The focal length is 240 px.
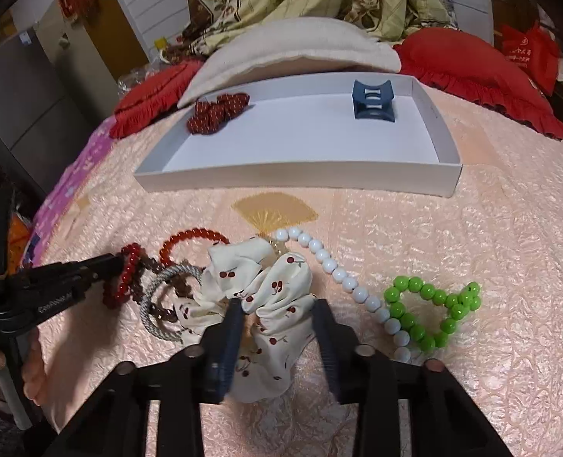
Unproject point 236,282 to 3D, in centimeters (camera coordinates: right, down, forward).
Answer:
(-2.3, 2.7, 11.6)

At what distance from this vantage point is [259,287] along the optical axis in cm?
11.2

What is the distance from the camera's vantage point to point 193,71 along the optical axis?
1.443ft

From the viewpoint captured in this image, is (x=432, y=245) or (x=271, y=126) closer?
(x=432, y=245)

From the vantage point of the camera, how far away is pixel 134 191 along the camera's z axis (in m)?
0.280

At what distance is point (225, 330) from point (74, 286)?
0.430ft

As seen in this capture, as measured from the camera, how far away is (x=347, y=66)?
30.3 centimetres

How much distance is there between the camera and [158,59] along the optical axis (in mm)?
742

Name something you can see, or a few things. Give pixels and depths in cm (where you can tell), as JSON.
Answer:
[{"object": "cream cherry-print scrunchie", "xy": [272, 276], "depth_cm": 11.1}, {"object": "red bracelet", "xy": [121, 291]}]

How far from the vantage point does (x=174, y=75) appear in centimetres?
42.2

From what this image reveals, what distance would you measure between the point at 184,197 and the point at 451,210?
0.812 feet

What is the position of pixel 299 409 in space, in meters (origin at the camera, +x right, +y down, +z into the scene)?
(0.011, 0.097, 0.101)

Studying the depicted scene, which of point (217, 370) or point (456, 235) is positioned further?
point (456, 235)

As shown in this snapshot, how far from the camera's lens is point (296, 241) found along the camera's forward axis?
0.169 metres

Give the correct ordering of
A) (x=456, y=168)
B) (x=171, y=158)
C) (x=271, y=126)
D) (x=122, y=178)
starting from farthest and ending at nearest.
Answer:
(x=122, y=178), (x=171, y=158), (x=271, y=126), (x=456, y=168)

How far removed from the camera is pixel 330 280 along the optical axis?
145 mm

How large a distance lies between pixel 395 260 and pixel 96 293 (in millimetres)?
276

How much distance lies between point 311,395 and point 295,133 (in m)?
0.246
